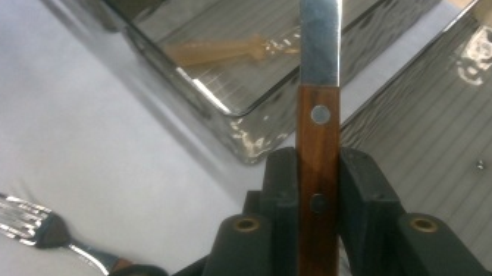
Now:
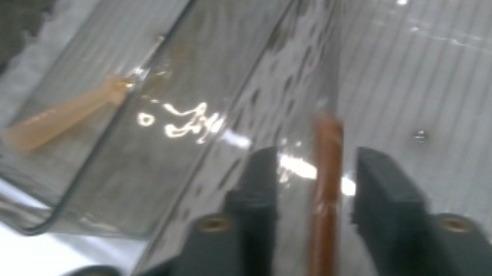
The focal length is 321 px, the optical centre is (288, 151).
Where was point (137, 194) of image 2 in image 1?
[276, 125]
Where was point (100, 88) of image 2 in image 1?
[242, 41]
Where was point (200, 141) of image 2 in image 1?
hidden
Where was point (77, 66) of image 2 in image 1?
[224, 18]
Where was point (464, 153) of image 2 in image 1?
out of view
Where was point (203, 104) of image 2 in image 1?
hidden
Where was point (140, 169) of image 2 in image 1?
[288, 108]
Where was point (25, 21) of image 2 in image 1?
out of view
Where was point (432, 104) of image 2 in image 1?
out of view
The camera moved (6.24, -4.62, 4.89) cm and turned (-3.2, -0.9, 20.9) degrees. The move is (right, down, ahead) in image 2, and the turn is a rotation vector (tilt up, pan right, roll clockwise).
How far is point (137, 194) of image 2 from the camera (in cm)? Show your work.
Match in image 1: (276, 125)
Lens distortion: small
Corrected for the turn = (276, 125) rotated by (3.2, 0.9, -20.9) degrees = (269, 112)
Disparity in x = 269 - 137 = 132 px
Pixels from centre = 269 - 288 = -19 px
Depth = (focal length * move right - pixels from centre * move ahead) / disparity = (321 * 6.24 - (-19) * 4.89) / 132 = (2003.04 - (-92.91)) / 132 = 2095.95 / 132 = 15.9 cm
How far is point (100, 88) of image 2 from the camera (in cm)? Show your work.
Match in image 1: (242, 41)
Lens distortion: small
Corrected for the turn = (242, 41) rotated by (3.2, 0.9, -20.9) degrees = (206, 45)
Disparity in x = 206 - 100 = 106 px
Pixels from centre = 206 - 288 = -82 px
Depth = (focal length * move right - pixels from centre * move ahead) / disparity = (321 * 6.24 - (-82) * 4.89) / 106 = (2003.04 - (-400.98)) / 106 = 2404.02 / 106 = 22.7 cm
